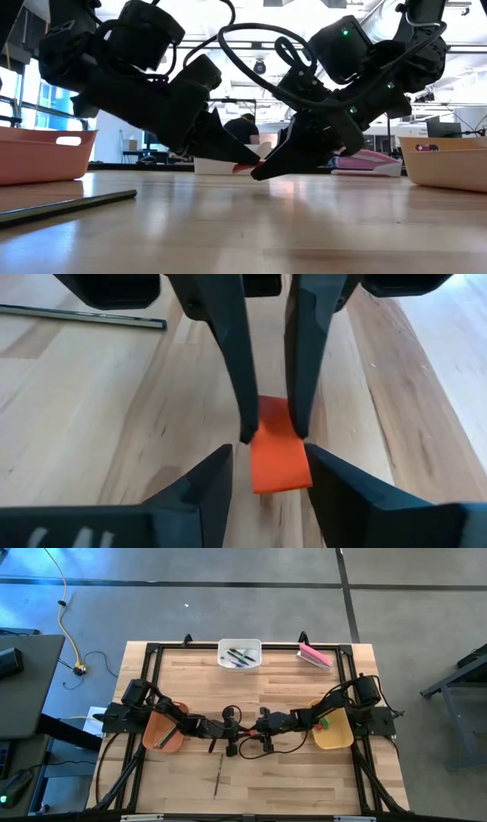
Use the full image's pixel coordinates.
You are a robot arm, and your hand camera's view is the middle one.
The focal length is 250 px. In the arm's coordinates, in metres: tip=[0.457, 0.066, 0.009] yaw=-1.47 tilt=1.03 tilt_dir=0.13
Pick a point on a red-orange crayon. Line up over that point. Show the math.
Red-orange crayon: at (281, 455)
Spot straight below the gripper: (271, 452)
Error right in the picture ~ 0.002 m
Error up in the picture ~ -0.010 m
Picture right, in the arm's axes = (cos(yaw), sin(yaw)) = (cos(-1.47), sin(-1.47)) = (0.101, -0.995)
Picture up, in the arm's axes = (-sin(yaw), cos(yaw)) = (0.995, 0.101)
Move = error right * picture right + error up * picture up = 0.002 * (0.101, -0.995) + (-0.010) * (0.995, 0.101) = (-0.010, -0.003) m
New position = tip + move = (0.457, 0.066) + (-0.010, -0.003) = (0.447, 0.063) m
Length of the move = sqrt((-0.010)**2 + (-0.003)**2) = 0.010 m
Lined up before moving (within 0.02 m)? 0.010 < 0.02, so yes
